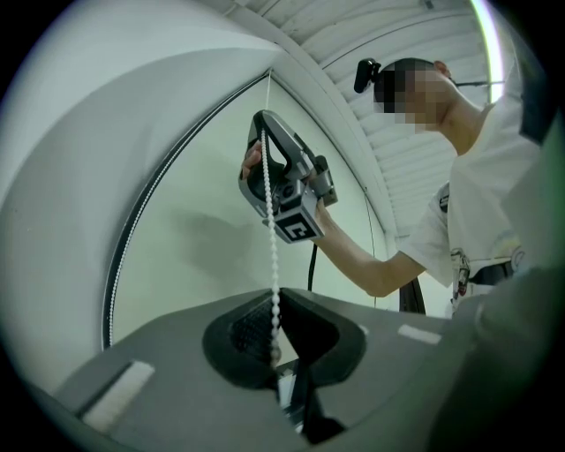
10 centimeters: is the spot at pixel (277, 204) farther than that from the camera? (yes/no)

yes

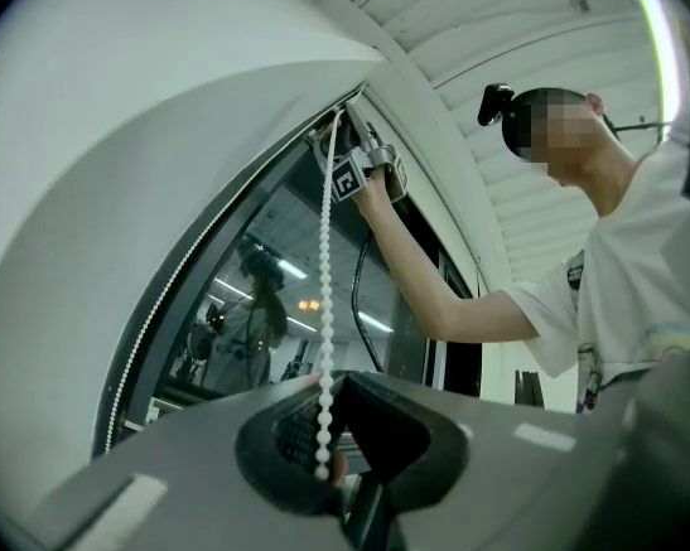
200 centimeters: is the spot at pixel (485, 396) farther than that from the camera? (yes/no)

no

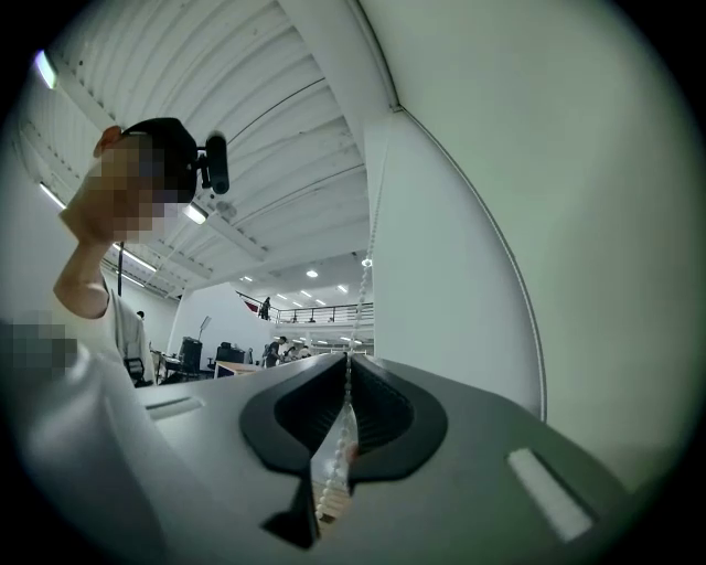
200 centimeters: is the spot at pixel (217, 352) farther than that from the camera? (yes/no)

yes

